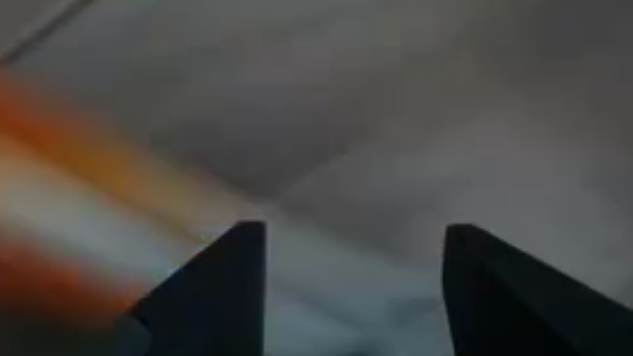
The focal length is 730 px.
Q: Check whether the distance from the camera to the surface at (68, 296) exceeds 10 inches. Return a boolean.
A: False
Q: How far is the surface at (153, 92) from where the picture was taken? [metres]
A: 0.185 metres
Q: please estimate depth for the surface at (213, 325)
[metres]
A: 0.071 metres
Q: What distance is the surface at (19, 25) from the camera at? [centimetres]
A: 17.8 centimetres
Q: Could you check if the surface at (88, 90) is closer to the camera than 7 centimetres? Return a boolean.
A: False
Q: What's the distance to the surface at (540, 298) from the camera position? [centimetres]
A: 7.9 centimetres
